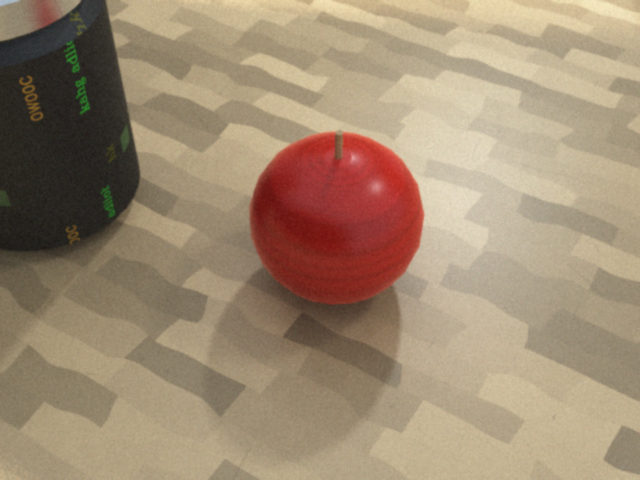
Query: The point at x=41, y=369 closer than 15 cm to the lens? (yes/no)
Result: no
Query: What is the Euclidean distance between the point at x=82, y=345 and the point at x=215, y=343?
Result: Around 4.6 cm.
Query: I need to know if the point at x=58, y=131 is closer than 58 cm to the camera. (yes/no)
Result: yes
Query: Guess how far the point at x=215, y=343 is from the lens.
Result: About 28.5 cm.
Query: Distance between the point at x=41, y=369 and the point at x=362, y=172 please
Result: 12.7 cm
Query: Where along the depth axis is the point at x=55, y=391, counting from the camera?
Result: 27.1 cm.
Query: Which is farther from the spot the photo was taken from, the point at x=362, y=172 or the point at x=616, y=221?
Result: the point at x=616, y=221
